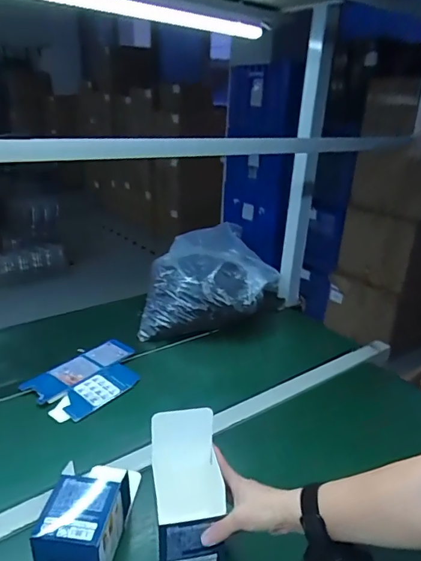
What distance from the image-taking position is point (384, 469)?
443 millimetres

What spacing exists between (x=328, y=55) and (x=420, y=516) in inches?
39.75

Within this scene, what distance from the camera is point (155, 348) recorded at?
1.007 metres

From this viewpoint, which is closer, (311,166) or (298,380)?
(298,380)

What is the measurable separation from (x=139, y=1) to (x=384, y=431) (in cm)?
103.6

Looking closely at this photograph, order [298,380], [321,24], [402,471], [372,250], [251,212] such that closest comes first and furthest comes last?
[402,471] → [298,380] → [321,24] → [372,250] → [251,212]

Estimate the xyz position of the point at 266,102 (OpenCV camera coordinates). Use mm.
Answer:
(347, -1110, 2700)

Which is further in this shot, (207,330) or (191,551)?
(207,330)

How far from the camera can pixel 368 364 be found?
1009 mm

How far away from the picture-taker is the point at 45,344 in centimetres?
102.9

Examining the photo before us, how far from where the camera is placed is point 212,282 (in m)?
1.067

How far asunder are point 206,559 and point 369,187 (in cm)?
203.6

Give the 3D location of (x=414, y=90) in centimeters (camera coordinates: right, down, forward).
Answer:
(88.2, -82.2, 188.2)

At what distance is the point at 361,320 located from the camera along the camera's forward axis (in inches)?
92.15

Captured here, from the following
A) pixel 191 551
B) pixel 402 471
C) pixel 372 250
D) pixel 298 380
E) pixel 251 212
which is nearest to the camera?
pixel 402 471

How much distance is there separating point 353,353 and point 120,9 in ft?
2.995

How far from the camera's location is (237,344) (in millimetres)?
1107

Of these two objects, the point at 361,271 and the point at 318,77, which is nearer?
the point at 318,77

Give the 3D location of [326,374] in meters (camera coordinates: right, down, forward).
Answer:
(0.258, 0.210, 0.963)

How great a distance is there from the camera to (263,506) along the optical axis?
1.610ft

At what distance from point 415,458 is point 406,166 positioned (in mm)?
1961

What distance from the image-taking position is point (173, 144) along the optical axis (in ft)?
1.796

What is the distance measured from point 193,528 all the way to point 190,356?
51.8 cm
